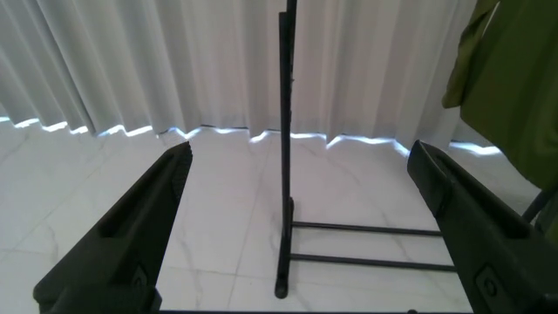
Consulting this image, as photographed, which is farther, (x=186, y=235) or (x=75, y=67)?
(x=75, y=67)

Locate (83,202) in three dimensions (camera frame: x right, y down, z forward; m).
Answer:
(-0.824, 0.184, 1.187)

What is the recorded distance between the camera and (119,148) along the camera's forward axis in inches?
58.80

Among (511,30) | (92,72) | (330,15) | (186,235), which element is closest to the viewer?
(511,30)

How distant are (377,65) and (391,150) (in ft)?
1.46

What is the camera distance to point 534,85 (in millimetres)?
640

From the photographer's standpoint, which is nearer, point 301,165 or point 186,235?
point 186,235

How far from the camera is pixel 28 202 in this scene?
118.6 cm

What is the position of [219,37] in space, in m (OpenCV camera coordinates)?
(-0.279, -0.578, 1.337)

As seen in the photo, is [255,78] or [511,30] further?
[255,78]

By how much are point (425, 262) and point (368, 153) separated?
64.0 cm

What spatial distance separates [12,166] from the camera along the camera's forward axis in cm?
138.5

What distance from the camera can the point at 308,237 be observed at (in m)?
1.04

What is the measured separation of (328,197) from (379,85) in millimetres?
625

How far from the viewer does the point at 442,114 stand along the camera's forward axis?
54.46 inches

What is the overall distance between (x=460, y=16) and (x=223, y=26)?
3.318 ft

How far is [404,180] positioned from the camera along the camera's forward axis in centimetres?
129.7

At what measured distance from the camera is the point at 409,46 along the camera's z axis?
1276 mm

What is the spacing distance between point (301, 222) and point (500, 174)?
1.03 meters

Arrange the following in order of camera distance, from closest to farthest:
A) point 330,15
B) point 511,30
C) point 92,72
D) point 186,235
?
1. point 511,30
2. point 186,235
3. point 330,15
4. point 92,72

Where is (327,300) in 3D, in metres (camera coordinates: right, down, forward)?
(0.147, 0.424, 0.851)

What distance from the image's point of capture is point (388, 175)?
4.373ft

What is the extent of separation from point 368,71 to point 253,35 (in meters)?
0.58
